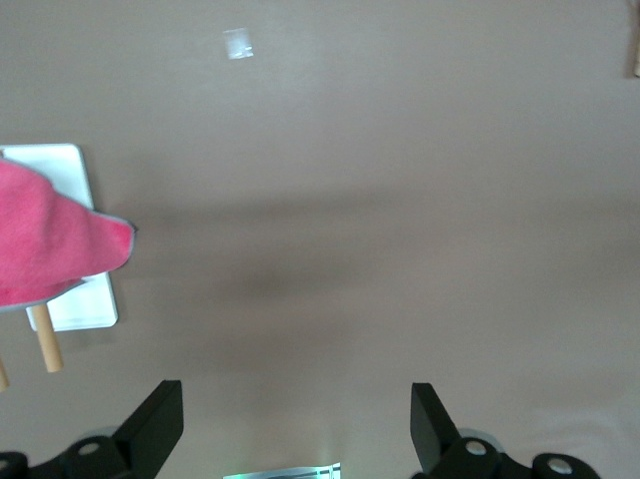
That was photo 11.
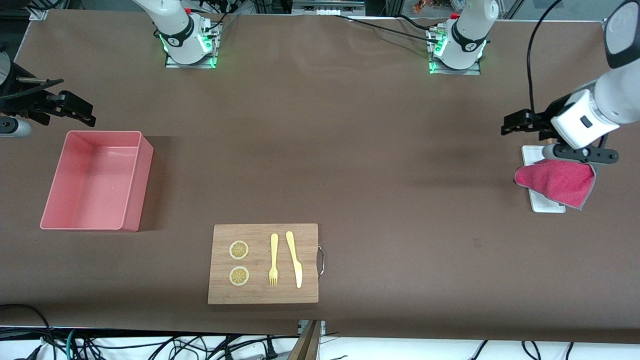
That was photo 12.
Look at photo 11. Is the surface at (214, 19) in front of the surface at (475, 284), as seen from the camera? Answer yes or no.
yes
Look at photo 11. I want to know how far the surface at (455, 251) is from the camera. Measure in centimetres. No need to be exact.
roughly 54 cm
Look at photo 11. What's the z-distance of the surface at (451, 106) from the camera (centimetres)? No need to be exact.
roughly 48 cm
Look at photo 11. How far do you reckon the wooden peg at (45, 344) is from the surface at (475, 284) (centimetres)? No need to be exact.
roughly 54 cm
